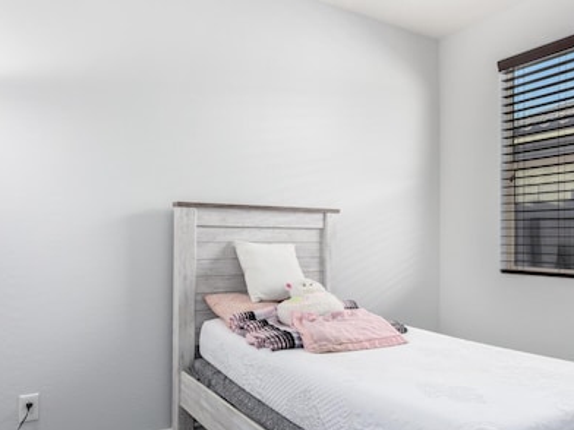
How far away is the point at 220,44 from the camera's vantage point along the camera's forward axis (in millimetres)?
2771

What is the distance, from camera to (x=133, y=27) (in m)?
2.54

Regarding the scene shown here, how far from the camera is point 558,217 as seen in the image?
284 cm

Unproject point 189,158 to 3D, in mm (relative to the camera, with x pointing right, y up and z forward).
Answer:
(-505, 293, 2651)

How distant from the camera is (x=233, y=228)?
8.71 ft

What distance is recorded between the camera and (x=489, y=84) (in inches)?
128

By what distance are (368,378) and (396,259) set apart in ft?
6.17

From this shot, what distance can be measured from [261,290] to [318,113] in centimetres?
122

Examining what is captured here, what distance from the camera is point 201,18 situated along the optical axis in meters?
2.73

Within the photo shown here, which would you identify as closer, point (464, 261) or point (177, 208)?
point (177, 208)

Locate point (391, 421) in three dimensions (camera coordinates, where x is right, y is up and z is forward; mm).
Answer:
(278, -548, 1281)

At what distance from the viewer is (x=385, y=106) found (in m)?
3.38

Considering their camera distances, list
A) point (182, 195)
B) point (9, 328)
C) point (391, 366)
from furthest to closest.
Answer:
point (182, 195), point (9, 328), point (391, 366)

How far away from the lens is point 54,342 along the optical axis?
231 centimetres

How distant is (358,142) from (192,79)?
1.14 metres

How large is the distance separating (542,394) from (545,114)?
6.91 ft

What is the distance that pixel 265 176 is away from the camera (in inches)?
113

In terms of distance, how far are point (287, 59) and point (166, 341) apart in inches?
68.7

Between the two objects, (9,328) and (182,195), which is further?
(182,195)

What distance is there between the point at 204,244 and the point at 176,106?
2.41ft

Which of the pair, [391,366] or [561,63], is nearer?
[391,366]

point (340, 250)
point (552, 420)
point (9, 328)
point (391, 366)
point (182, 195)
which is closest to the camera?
point (552, 420)

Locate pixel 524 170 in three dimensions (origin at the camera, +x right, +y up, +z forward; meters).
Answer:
(1.50, 0.28, 3.05)
